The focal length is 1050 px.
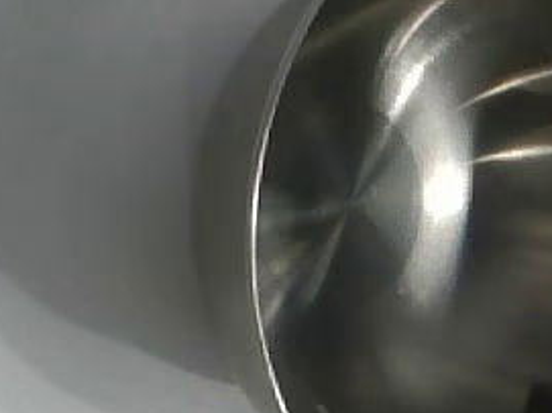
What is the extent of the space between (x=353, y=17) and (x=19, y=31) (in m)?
0.114

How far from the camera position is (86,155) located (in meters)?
0.358

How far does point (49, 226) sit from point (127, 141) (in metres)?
0.041

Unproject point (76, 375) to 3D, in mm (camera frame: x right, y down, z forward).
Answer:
(-69, 59, 360)

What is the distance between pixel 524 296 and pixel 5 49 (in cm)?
20.9

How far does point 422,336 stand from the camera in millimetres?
410

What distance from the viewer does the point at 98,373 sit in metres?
0.365

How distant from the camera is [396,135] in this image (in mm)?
402

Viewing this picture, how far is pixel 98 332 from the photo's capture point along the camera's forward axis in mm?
364

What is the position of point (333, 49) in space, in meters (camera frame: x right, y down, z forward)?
(0.020, -0.056, 0.376)

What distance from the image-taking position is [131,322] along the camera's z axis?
372mm

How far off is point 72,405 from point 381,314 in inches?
5.12

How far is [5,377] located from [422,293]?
16.3 centimetres

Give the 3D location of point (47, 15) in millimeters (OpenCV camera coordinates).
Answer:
(-76, -64, 347)

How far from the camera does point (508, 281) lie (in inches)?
15.93

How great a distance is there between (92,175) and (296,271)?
9.3 centimetres

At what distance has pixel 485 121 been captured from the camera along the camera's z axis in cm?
40.1

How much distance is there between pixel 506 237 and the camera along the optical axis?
1.331 feet
